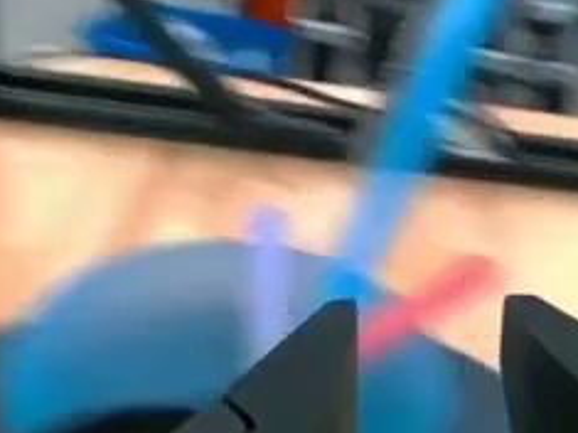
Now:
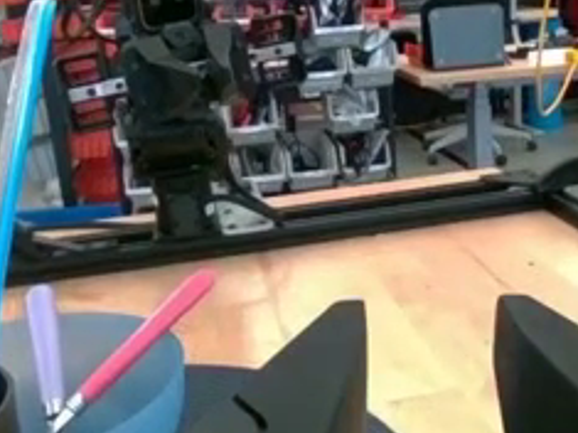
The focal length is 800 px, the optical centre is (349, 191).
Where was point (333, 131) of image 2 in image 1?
[528, 16]
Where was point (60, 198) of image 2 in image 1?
[234, 7]
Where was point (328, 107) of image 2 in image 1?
out of view
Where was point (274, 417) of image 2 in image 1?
on the gripper
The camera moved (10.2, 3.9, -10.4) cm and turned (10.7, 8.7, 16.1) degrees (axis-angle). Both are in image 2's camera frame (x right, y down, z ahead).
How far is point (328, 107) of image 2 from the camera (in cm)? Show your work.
Match in image 1: out of view, so can't triangulate
Estimated depth ≈ 236.5 cm
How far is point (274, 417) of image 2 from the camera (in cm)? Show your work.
Match in image 1: it moves with the camera, so can't triangulate
Estimated depth ≈ 6.9 cm
